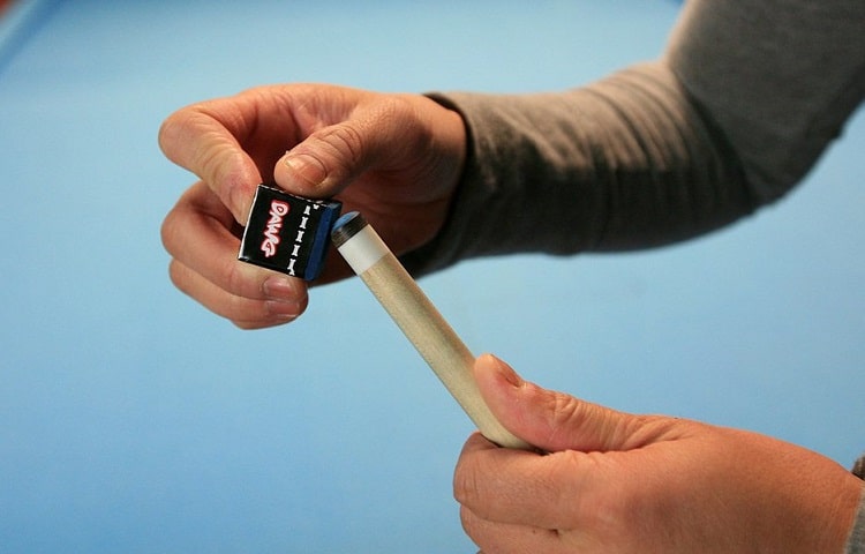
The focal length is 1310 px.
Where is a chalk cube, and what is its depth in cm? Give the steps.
Position in the image: (288, 232)
Edge pixels: (243, 232), (329, 232)
Size in the image = 329 − 243 = 86 px
Real size ≈ 2.8 cm
Distance = focal length × real size ÷ size in the image = 1310 × 2.8 ÷ 86 = 42.7 cm
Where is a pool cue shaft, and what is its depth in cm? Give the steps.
Position in the image: (419, 321)
Edge pixels: (343, 217), (518, 448)
Size in the image = √((518 − 343)² + (448 − 217)²) = 290 px
Real size ≈ 9.6 cm
Distance = focal length × real size ÷ size in the image = 1310 × 9.6 ÷ 290 = 43.4 cm
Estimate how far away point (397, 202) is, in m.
0.571
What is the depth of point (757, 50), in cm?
61.9
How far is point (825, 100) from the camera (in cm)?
61.8
